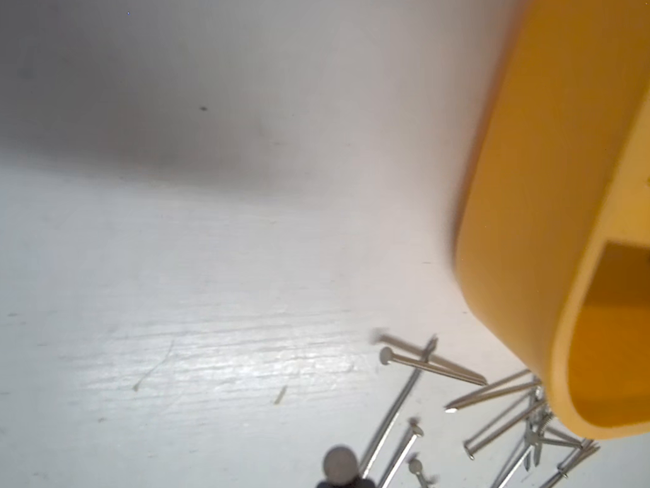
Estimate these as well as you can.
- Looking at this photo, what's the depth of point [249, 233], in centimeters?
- That's 14.0 centimeters.
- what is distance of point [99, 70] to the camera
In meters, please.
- Estimated at 0.113 meters.
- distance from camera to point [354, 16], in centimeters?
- Around 13.0 centimeters.
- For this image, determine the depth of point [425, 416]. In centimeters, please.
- It's 20.1 centimeters away.
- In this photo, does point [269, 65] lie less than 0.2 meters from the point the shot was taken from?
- Yes.
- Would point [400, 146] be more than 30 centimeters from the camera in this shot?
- No.
